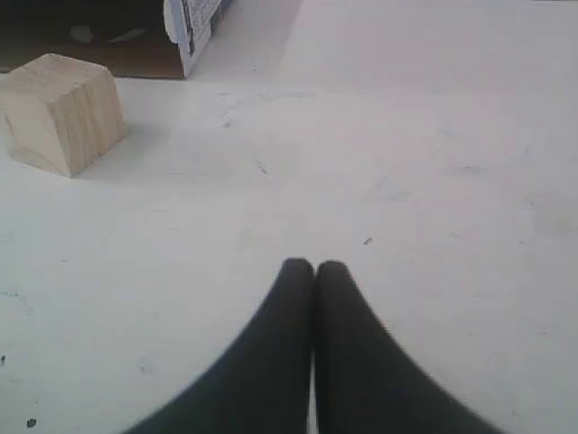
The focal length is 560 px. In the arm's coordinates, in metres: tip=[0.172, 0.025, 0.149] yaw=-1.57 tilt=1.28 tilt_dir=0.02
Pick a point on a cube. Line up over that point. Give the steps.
Cube: at (61, 111)
Going straight down, the gripper lands: below the image
Gap right in the image ≈ -0.172 m
Gap up in the image ≈ 0.238 m
Image right, in the arm's axes = (cos(yaw), sin(yaw)) = (cos(-1.57), sin(-1.57)) = (0.001, -1.000)
Image up, in the arm's axes = (-sin(yaw), cos(yaw)) = (1.000, 0.001)
Move = gap right × image right + gap up × image up = -0.172 × (0.001, -1.000) + 0.238 × (1.000, 0.001) = (0.238, 0.172) m
Goal = tip + move = (0.172, 0.025) + (0.238, 0.172) = (0.410, 0.197) m
Distance to move = √(0.238² + 0.172²) = 0.294 m
Lined up before the move (within 0.02 m)? 0.294 ≥ 0.02, so no
